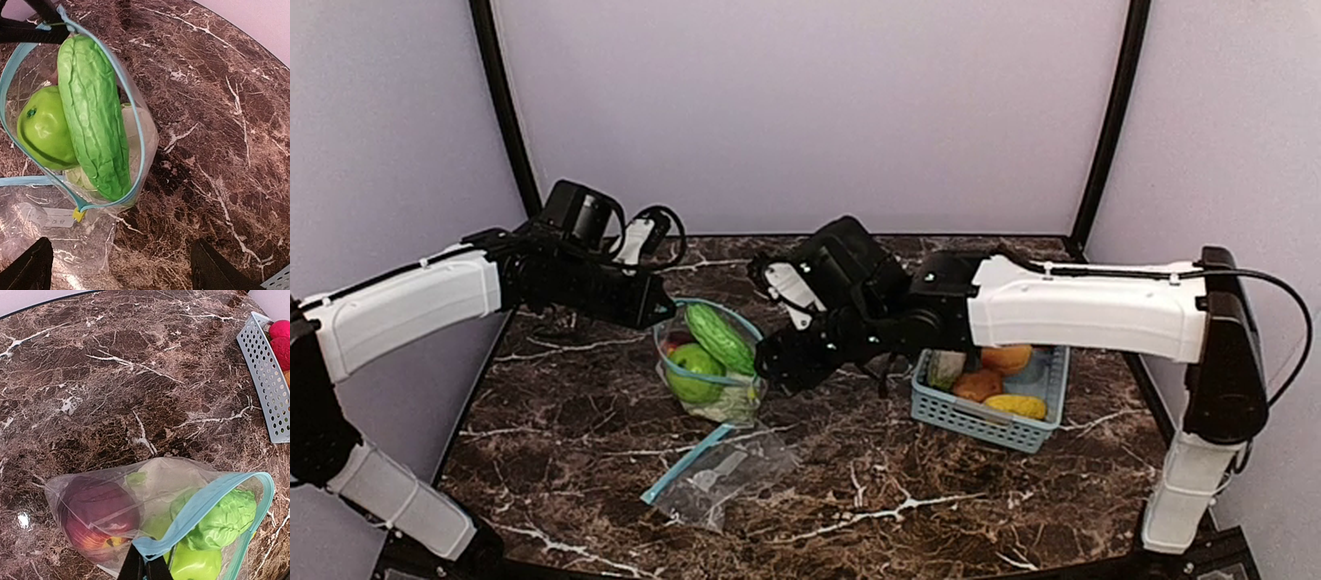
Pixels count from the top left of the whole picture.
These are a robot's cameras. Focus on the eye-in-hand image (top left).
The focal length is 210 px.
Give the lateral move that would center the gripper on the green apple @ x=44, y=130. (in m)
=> Left 0.061 m
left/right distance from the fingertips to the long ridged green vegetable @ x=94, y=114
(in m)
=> Left 0.018 m
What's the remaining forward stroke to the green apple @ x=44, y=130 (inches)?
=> 3.2 in
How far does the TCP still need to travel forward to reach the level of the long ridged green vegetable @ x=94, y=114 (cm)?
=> 6.3 cm
